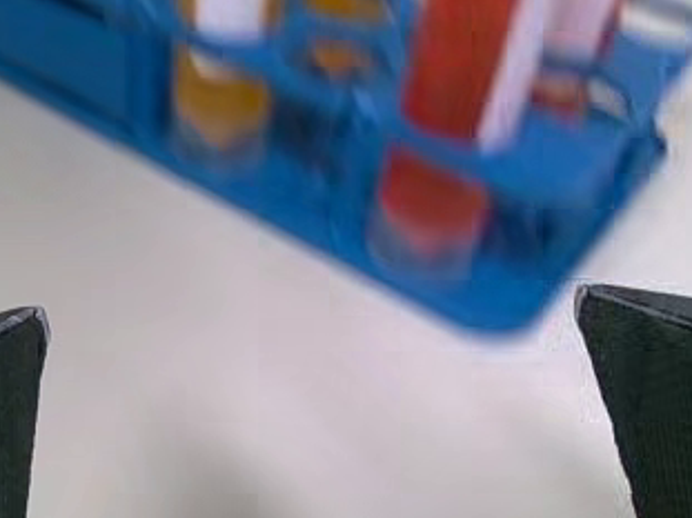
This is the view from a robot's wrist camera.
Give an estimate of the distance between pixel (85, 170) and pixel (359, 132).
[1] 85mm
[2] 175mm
[1]
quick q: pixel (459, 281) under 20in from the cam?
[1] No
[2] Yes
[2]
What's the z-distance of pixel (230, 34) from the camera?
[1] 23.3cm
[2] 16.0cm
[1]
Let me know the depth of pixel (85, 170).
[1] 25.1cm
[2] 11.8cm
[1]
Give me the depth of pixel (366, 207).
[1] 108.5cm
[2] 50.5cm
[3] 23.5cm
[3]
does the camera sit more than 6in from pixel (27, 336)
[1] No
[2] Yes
[1]
